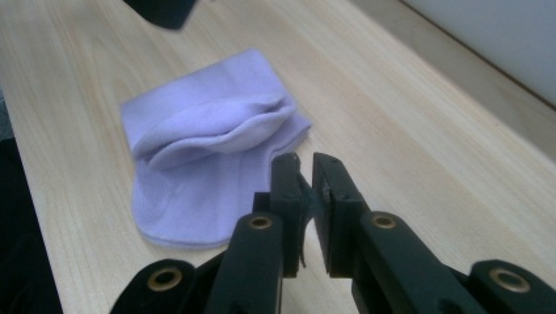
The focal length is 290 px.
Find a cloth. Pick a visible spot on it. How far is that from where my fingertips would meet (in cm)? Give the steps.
Where the fingertips would meet: pixel (300, 173), depth ≈ 11.2 cm
Cloth: pixel (211, 124), depth ≈ 13.5 cm
Forward = object depth − fingertip depth = 13.5 − 11.2 = 2.3 cm
Right of the fingertips ≈ -4.0 cm
Down from the fingertips ≈ -2.2 cm
Total distance = √(forward² + right² + down²) = √(2.3² + (-4.0)² + (-2.2)²) = 5.1 cm
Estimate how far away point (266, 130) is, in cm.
14.1
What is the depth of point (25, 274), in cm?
22.1
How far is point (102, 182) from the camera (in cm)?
15.4
